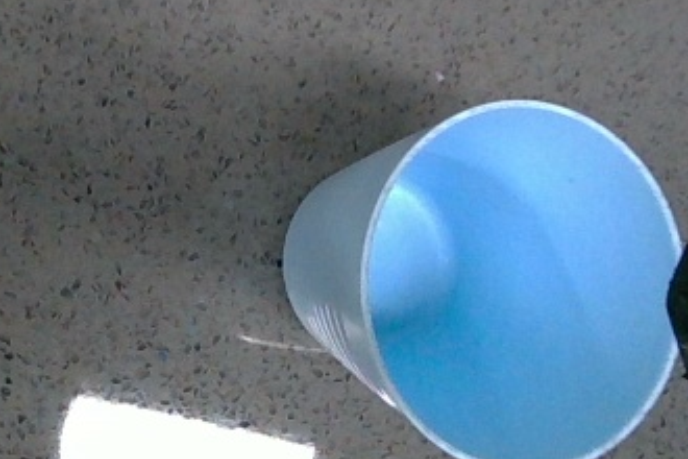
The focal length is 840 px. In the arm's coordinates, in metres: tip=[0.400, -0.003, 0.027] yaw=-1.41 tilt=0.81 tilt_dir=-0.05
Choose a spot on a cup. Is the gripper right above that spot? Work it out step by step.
Cup: pixel (482, 266)
Where the gripper would land: (151, 313)
Gap right in the image ≈ 0.092 m
Gap up in the image ≈ 0.015 m
Image right, in the arm's axes = (cos(yaw), sin(yaw)) = (cos(-1.41), sin(-1.41)) = (0.160, -0.987)
Image up, in the arm's axes = (-sin(yaw), cos(yaw)) = (0.987, 0.160)
Move = gap right × image right + gap up × image up = 0.092 × (0.160, -0.987) + 0.015 × (0.987, 0.160) = (0.030, -0.088) m
Goal = tip + move = (0.400, -0.003) + (0.030, -0.088) = (0.430, -0.091) m
Length of the move = √(0.030² + (-0.088)²) = 0.093 m
Lined up (within 0.02 m)? 0.093 ≥ 0.02, so no
